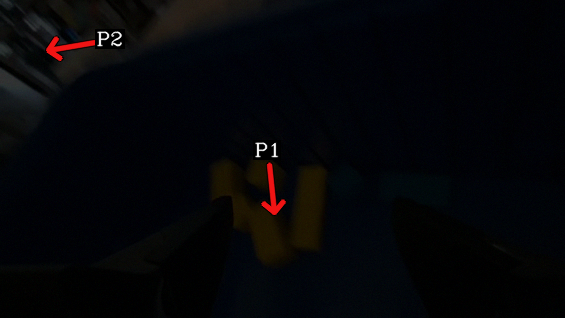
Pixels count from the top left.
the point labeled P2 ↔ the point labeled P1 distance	4.299 m.
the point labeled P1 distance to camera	0.321 m.
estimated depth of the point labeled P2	3.326 m.
